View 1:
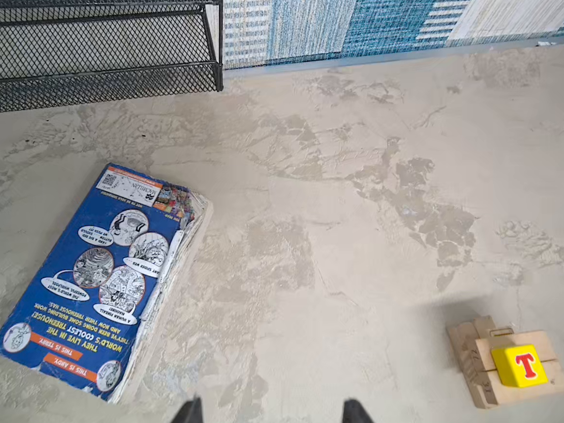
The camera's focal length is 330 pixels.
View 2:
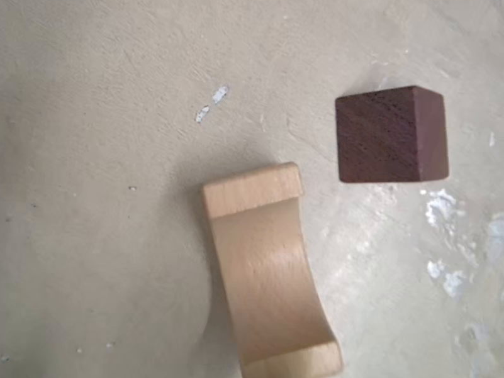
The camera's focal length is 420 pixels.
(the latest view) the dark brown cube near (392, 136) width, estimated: 38 mm
